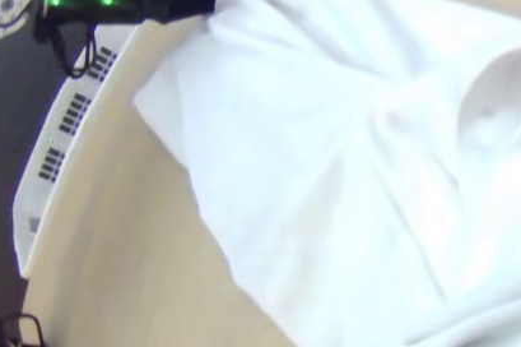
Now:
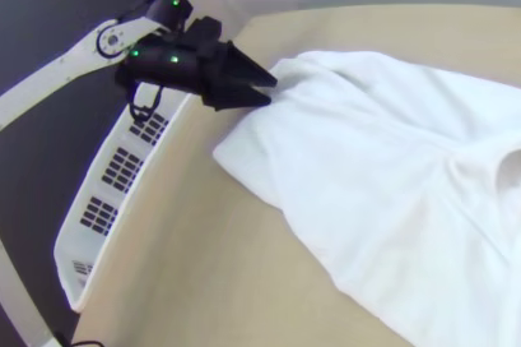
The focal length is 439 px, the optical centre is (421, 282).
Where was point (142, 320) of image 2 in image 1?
[72, 294]
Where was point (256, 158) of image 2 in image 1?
[172, 108]
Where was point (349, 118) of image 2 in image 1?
[270, 54]
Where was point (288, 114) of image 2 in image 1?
[207, 51]
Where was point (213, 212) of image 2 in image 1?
[134, 171]
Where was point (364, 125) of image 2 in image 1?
[285, 64]
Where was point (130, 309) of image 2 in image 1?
[64, 279]
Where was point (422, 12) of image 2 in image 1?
out of view
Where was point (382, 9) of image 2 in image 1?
out of view
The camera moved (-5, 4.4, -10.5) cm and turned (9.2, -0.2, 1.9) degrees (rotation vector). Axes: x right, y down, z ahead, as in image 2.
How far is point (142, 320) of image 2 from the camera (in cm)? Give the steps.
Match in image 1: (72, 294)
Lens distortion: too large to triangulate
Estimated depth ≈ 53.1 cm
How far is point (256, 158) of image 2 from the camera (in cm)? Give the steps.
Match in image 1: (172, 108)
Lens distortion: too large to triangulate
Estimated depth ≈ 47.9 cm
